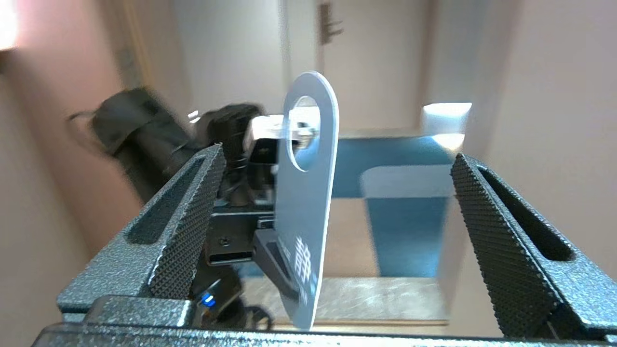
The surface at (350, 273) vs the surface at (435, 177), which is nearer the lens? The surface at (350, 273).
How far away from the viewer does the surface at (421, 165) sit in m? 2.38m.
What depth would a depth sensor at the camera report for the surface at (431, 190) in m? 2.06m.
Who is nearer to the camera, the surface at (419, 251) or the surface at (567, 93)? The surface at (567, 93).
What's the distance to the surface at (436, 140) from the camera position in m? 2.75m.
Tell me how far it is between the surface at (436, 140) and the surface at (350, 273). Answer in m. 1.77m.
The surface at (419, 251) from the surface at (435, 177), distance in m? 0.83m.
